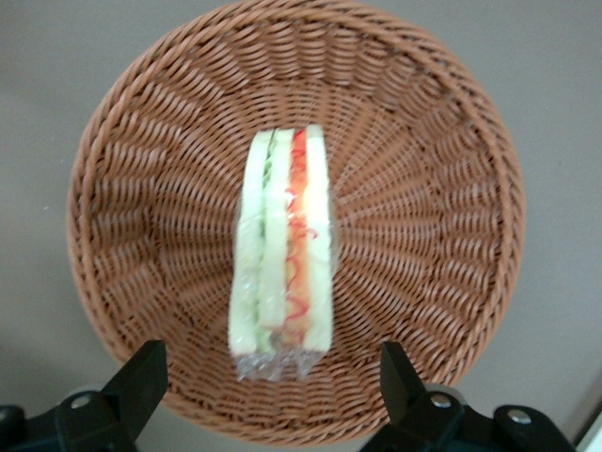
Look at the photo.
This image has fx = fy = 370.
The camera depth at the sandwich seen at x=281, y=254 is 18.5 centimetres.
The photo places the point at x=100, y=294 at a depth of 23.7 centimetres.
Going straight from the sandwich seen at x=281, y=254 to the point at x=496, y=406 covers 26.2 centimetres.
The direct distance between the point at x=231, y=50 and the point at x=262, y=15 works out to 3.0 centimetres.
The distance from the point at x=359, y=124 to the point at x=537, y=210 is 16.1 centimetres.
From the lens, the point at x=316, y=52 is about 23.6 centimetres away.
